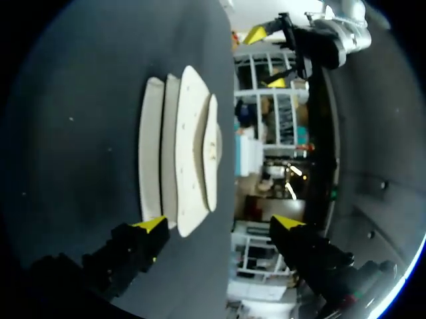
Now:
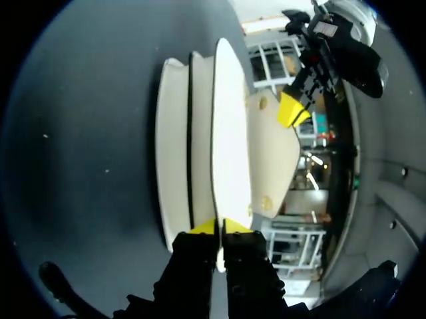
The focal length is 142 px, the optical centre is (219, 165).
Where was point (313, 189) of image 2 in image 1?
[290, 198]
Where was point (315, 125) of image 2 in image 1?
[295, 137]
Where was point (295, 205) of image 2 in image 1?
[271, 213]
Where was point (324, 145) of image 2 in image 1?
[304, 156]
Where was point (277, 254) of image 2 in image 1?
[252, 259]
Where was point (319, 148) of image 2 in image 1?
[299, 159]
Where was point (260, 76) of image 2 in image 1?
[247, 85]
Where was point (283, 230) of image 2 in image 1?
[259, 236]
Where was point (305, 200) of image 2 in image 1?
[282, 208]
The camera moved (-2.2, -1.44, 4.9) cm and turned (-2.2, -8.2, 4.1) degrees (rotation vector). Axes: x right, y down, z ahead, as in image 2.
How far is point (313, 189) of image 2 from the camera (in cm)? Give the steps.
In image 1: (290, 198)
Lens distortion: too large to triangulate
Depth by eye ≈ 334.6 cm
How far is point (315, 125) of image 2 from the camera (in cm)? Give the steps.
In image 1: (295, 137)
Lens distortion: too large to triangulate
Depth by eye ≈ 211.4 cm
